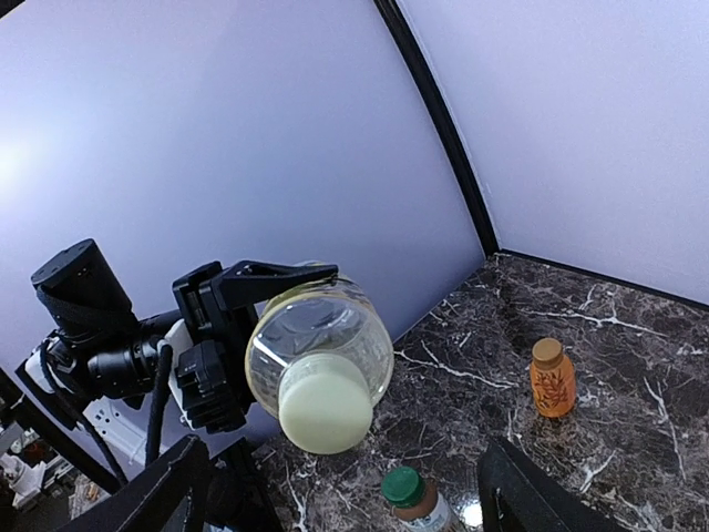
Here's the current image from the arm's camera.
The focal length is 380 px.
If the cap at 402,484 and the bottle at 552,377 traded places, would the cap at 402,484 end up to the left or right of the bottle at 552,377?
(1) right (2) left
(1) right

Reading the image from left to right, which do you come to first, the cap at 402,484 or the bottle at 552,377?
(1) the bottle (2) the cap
(2) the cap

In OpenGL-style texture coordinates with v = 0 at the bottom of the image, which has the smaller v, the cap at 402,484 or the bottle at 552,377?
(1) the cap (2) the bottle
(1) the cap

